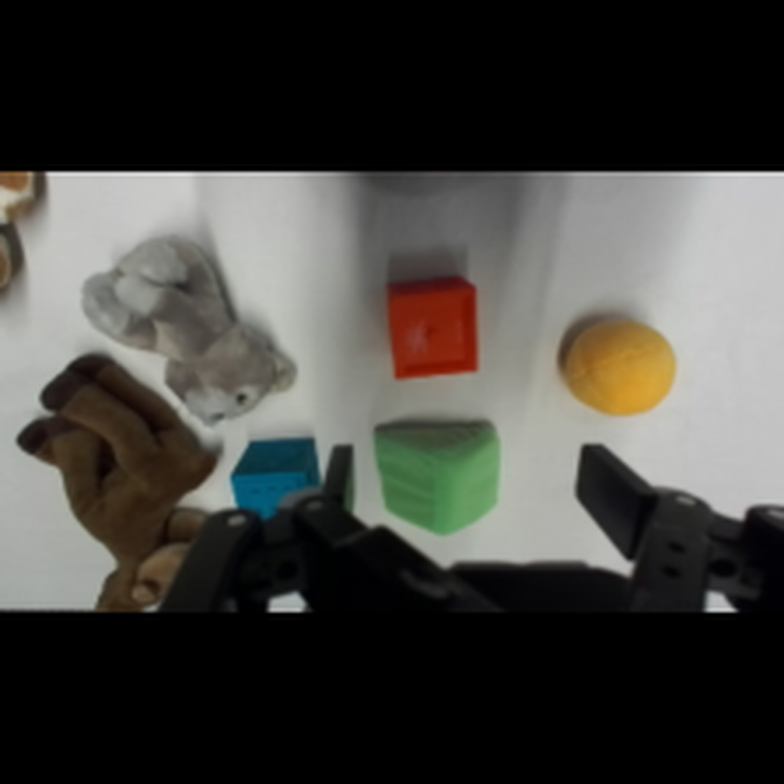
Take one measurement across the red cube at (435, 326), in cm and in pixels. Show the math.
Actual size ≈ 5.5 cm
Edges: (389, 329), (473, 324)
Apparent size = √((473 − 389)² + (329 − 324)²) = 84 px
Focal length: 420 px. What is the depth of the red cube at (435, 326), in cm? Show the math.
Depth = focal length × actual size ÷ apparent size = 420 × 5.5 ÷ 84 = 27.5 cm
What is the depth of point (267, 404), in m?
0.351
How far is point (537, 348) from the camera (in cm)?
33.5
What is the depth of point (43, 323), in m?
0.325
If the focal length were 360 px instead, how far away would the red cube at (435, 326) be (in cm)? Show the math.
Depth = focal length × actual size ÷ apparent size = 360 × 5.5 ÷ 84 = 23.6 cm
